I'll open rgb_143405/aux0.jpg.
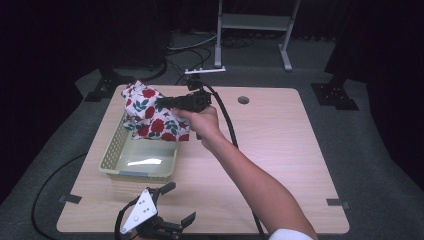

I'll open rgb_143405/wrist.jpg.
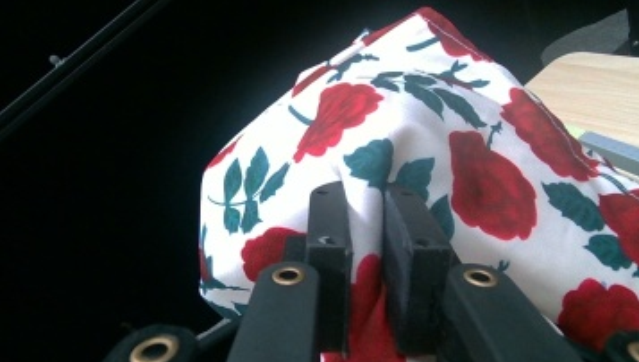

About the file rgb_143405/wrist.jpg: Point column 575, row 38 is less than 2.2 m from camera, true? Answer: yes
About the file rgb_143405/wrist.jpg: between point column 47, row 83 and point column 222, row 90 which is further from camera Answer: point column 222, row 90
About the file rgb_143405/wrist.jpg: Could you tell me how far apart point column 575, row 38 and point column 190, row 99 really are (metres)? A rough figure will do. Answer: approximately 1.39 m
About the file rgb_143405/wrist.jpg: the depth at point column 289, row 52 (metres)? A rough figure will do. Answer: approximately 0.90 m
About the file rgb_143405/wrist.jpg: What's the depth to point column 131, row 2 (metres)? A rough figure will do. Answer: approximately 0.74 m
